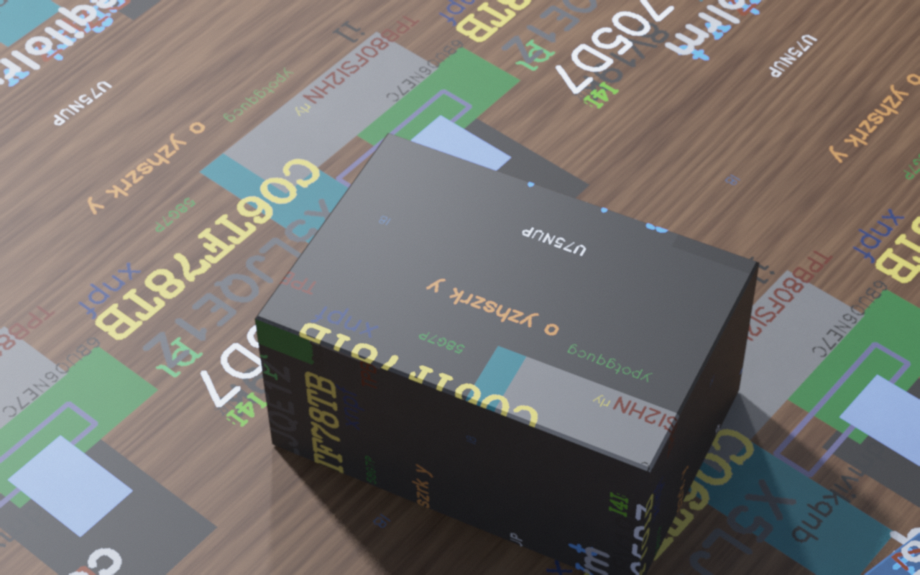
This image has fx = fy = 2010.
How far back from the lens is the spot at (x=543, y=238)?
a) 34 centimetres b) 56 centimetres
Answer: b
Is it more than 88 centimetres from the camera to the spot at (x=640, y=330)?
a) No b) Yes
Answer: a
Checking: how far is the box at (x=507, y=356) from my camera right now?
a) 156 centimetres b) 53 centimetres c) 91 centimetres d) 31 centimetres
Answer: b
